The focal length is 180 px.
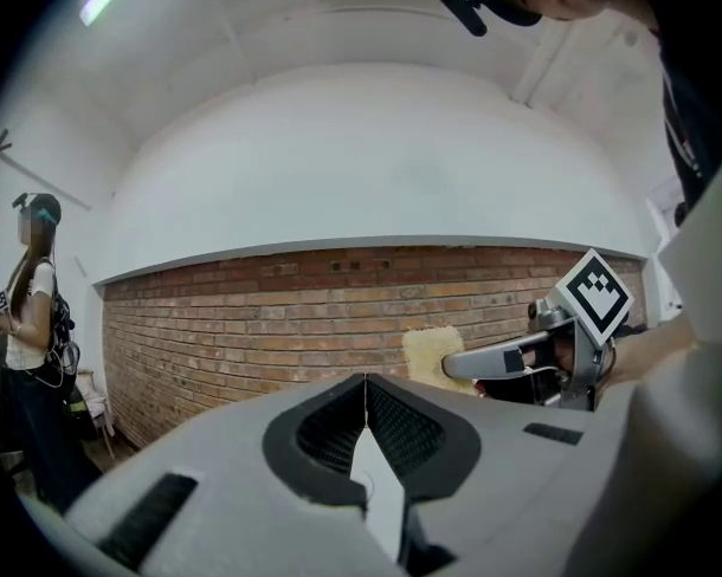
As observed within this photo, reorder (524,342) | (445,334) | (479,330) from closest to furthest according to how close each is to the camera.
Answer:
(524,342)
(445,334)
(479,330)

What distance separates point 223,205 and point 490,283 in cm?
118.9

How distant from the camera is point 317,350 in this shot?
2.105ft

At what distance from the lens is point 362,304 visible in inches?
26.30

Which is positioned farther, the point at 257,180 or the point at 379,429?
the point at 257,180

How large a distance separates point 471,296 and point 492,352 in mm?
623

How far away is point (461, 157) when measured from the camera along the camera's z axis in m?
0.608

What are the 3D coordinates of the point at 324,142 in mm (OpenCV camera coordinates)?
(-160, -638, 643)

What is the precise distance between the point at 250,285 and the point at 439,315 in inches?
30.95

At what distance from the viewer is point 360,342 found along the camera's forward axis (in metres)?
0.643

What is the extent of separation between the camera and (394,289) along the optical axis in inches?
26.54

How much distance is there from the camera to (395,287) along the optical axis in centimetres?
67.5

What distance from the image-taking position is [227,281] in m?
0.703

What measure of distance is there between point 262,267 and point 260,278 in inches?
1.84

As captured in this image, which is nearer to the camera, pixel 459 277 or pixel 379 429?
pixel 379 429

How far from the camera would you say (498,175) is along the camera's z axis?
59.2 centimetres

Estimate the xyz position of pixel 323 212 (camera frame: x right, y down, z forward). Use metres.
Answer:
(-0.128, -0.262, 0.579)
